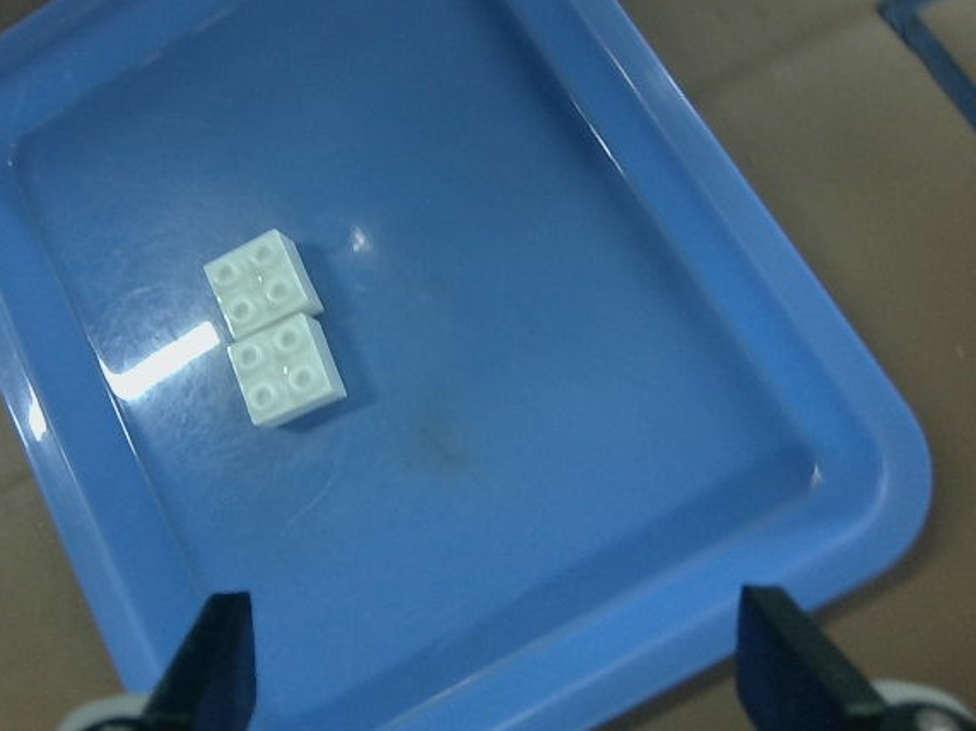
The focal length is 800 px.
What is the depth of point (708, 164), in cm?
26.3
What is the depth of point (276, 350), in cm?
29.0
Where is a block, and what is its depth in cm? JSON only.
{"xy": [282, 364], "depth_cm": 28.8}
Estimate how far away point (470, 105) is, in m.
0.314
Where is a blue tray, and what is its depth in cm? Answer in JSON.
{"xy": [617, 415], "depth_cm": 28.3}
